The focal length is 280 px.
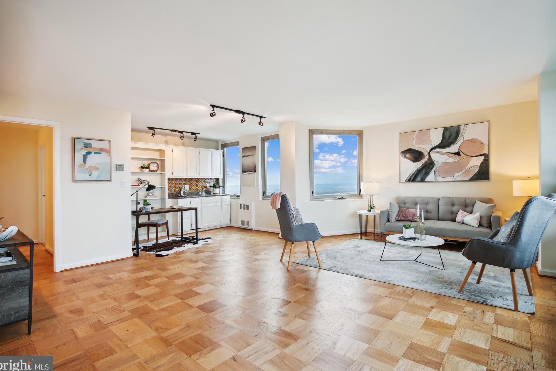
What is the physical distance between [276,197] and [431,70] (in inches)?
97.6

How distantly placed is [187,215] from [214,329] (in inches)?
184

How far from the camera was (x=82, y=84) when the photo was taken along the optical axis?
135 inches

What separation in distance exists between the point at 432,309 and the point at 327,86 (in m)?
2.85

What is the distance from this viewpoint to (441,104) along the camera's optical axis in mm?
4663

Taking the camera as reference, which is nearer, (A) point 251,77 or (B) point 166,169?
(A) point 251,77

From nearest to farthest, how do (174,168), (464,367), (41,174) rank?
(464,367) → (41,174) → (174,168)

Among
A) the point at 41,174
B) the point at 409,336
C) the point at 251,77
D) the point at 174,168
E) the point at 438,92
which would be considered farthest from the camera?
the point at 174,168

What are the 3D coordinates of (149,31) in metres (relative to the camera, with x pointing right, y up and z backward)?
(-1.08, 1.30, -2.32)

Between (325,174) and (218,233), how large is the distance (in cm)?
291

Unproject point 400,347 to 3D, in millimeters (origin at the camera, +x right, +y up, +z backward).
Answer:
(899, -1181, -2027)

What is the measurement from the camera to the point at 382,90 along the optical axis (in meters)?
3.90

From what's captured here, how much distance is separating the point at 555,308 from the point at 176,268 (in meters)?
4.30

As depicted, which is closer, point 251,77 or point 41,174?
point 251,77

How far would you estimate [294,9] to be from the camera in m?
2.06

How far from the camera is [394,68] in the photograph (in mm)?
3126

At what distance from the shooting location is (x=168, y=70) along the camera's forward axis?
10.2 ft

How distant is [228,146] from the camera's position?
8.00 meters

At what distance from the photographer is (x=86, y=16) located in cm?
210

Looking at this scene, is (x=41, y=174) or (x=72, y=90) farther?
(x=41, y=174)

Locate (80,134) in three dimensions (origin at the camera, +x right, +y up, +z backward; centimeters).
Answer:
(-300, 78, -420)

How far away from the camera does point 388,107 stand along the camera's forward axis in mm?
4824

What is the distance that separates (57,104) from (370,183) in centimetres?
556
